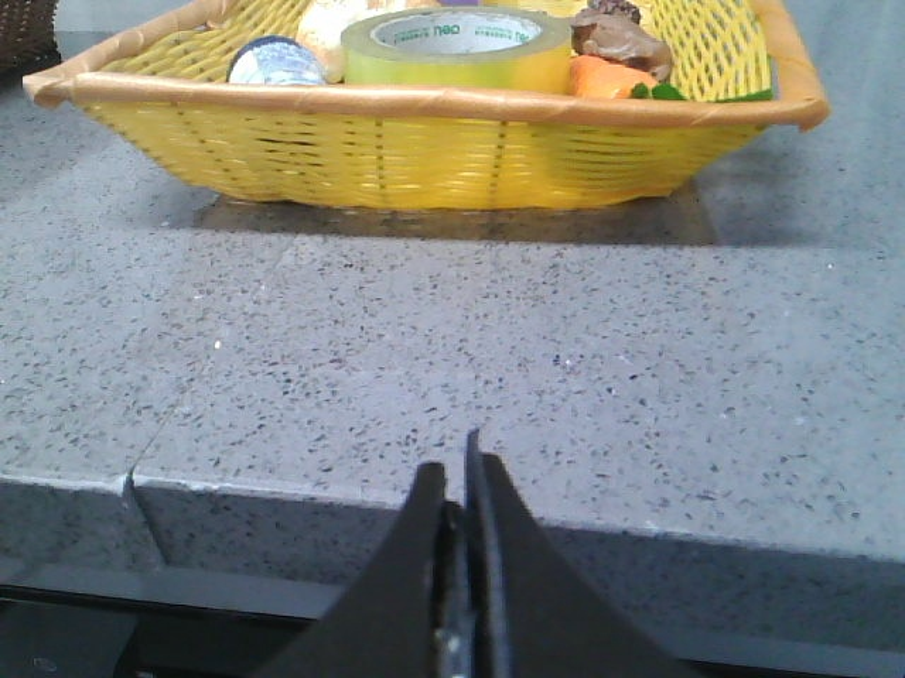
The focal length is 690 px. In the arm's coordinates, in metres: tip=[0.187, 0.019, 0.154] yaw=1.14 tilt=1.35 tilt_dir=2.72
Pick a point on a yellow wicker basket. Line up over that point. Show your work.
Yellow wicker basket: at (331, 144)
Going straight down, the gripper lands at: (477, 674)
Offset right in the image: about -0.047 m
Offset up in the image: about 0.184 m
Image right, in the arm's axes = (cos(yaw), sin(yaw)) = (cos(1.14), sin(1.14)) = (0.418, 0.909)
Image up, in the arm's axes = (-sin(yaw), cos(yaw)) = (-0.909, 0.418)
Move = offset right * image right + offset up * image up = -0.047 * (0.418, 0.909) + 0.184 * (-0.909, 0.418) = (-0.187, 0.034) m
New position = tip + move = (0.187, 0.019) + (-0.187, 0.034) = (0.000, 0.053) m
Distance to move = sqrt((-0.187)^2 + 0.034^2) = 0.190 m
Lined up to begin with (within 0.02 m)? 0.190 >= 0.02, so no
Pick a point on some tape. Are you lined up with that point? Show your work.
Tape: at (501, 60)
Going straight down, the gripper lands at: (477, 674)
Offset right in the image: about 0.021 m
Offset up in the image: about 0.232 m
Image right, in the arm's axes = (cos(yaw), sin(yaw)) = (cos(1.14), sin(1.14)) = (0.418, 0.909)
Image up, in the arm's axes = (-sin(yaw), cos(yaw)) = (-0.909, 0.418)
Move = offset right * image right + offset up * image up = 0.021 * (0.418, 0.909) + 0.232 * (-0.909, 0.418) = (-0.202, 0.116) m
New position = tip + move = (0.187, 0.019) + (-0.202, 0.116) = (-0.015, 0.135) m
Distance to move = sqrt((-0.202)^2 + 0.116^2) = 0.233 m
Lined up (within 0.02 m)? 0.233 >= 0.02, so no
